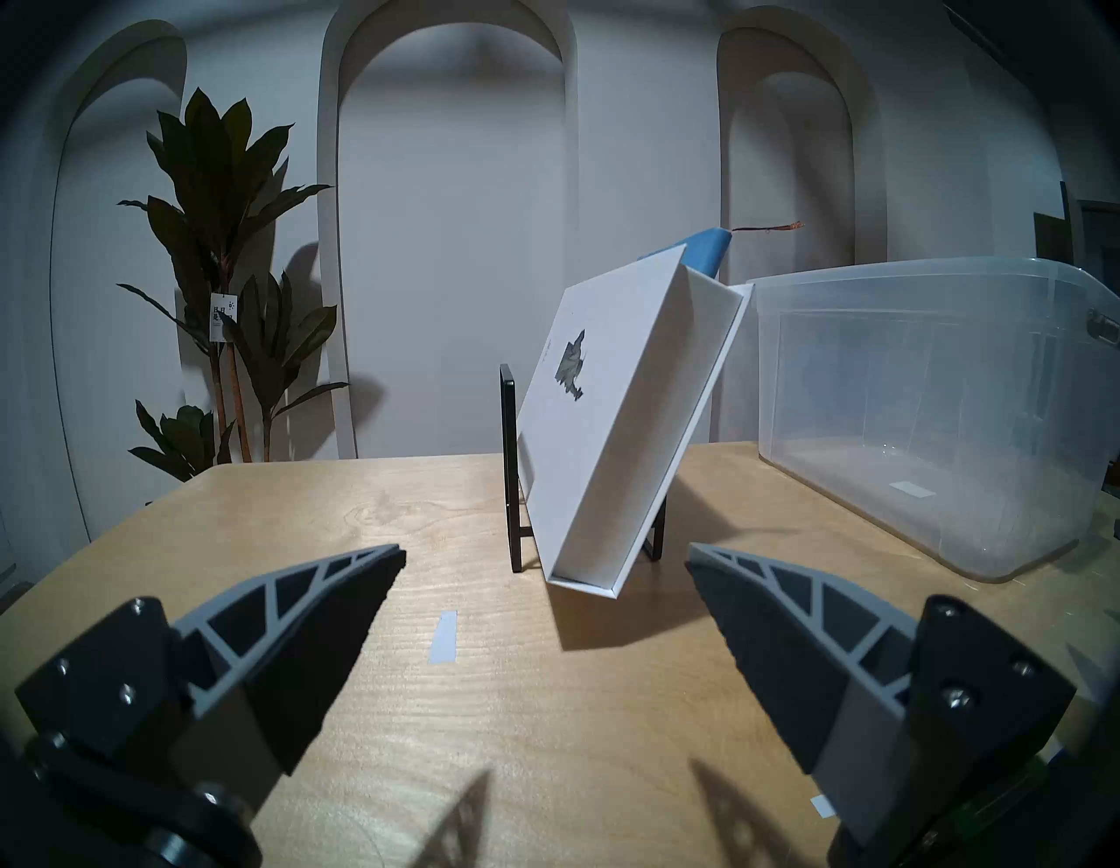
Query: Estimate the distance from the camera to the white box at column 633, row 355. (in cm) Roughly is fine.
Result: Approx. 19 centimeters
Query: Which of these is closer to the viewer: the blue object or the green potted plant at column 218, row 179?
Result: The blue object
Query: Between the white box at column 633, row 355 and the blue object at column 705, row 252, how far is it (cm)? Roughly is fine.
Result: Approx. 10 centimeters
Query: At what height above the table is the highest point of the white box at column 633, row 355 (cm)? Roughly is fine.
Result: Approx. 19 centimeters
